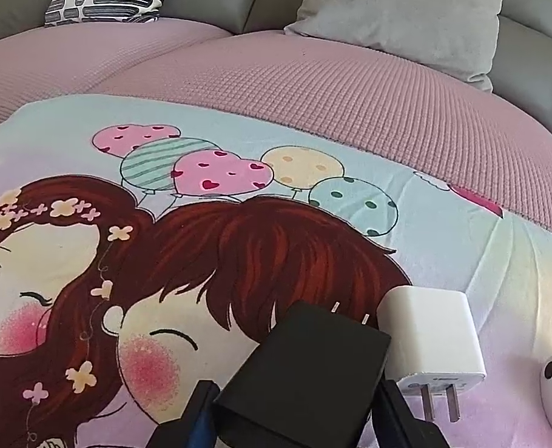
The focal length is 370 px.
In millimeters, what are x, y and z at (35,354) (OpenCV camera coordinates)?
(-103, 50, 127)

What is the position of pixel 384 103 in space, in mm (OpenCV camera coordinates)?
(123, -143, 406)

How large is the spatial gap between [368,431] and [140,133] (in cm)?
24.9

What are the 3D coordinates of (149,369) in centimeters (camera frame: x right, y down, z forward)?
(-5.1, 5.5, 13.2)

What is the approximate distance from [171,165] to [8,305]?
0.432ft

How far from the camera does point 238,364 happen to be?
0.140 m

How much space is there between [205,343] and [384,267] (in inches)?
3.95

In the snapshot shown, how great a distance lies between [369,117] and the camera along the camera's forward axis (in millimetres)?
372

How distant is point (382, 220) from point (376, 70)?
38.3cm

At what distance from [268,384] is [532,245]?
0.246 metres

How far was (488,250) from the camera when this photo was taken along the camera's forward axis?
0.218m

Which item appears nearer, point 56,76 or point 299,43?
point 56,76

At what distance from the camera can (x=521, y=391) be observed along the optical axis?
141mm

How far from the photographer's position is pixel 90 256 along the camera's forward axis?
0.167m

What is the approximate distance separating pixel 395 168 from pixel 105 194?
0.212m

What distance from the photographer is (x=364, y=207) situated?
0.228 m

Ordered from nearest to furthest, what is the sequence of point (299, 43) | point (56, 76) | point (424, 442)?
point (424, 442), point (56, 76), point (299, 43)

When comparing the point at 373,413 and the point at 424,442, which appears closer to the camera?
the point at 424,442

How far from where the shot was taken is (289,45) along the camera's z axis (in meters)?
0.566

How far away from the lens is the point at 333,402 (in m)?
0.094

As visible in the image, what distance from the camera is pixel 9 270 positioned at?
152 millimetres

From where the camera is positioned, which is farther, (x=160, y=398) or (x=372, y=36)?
(x=372, y=36)

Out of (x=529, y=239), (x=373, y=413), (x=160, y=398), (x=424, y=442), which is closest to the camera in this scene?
(x=424, y=442)
